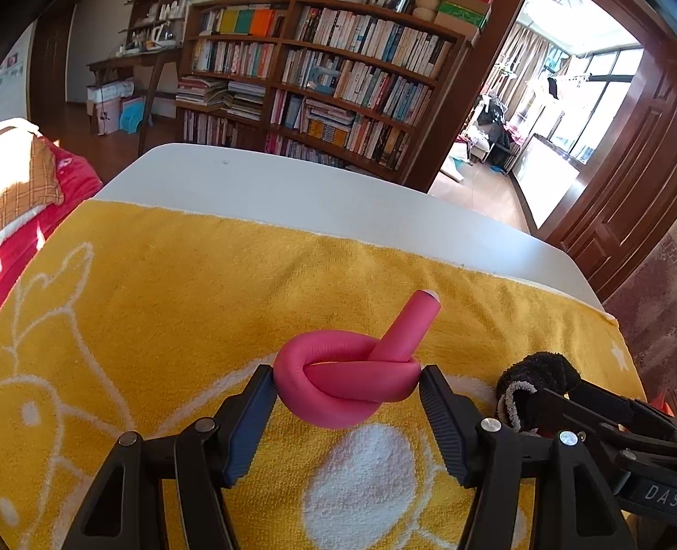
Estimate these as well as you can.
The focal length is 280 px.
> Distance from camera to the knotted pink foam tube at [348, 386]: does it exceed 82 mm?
Yes
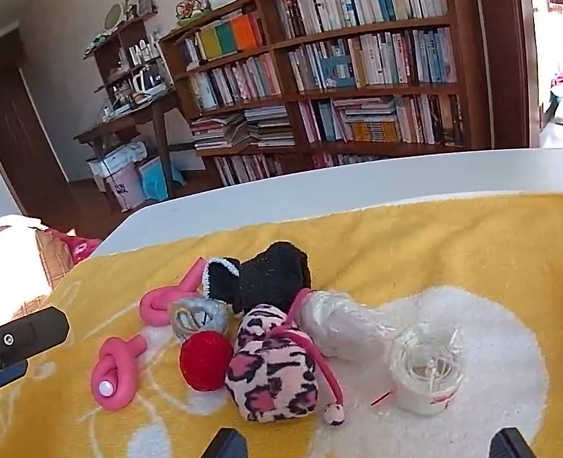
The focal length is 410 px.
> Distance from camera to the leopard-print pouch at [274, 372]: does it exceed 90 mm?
Yes
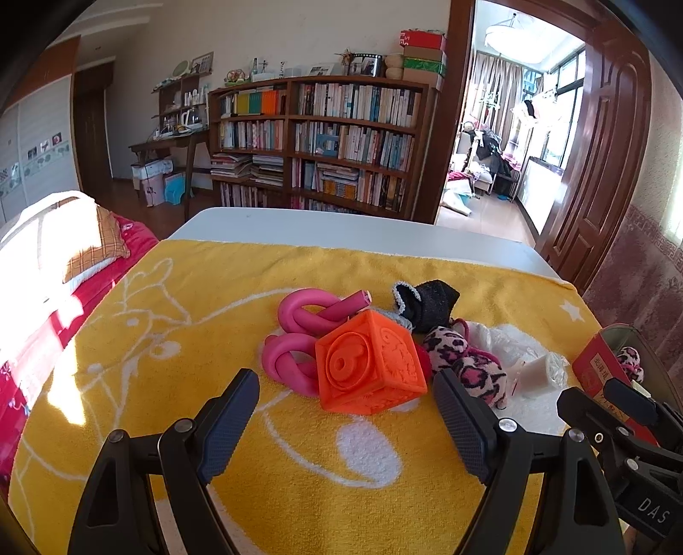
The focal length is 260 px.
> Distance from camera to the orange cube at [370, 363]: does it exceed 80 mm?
Yes
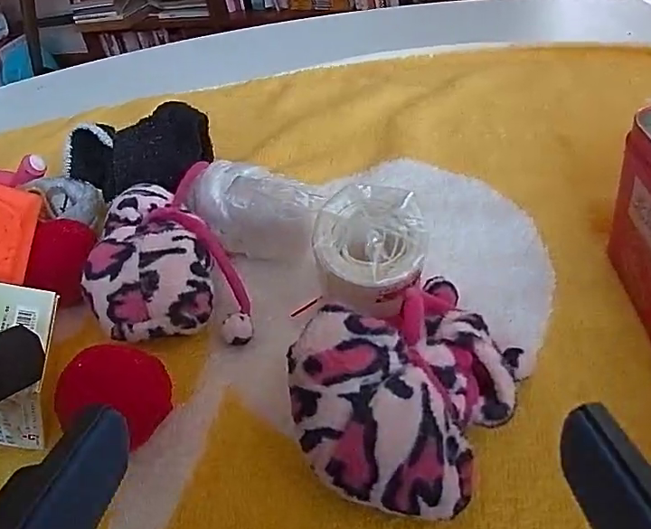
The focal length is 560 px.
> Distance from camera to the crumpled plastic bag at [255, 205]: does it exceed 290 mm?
No
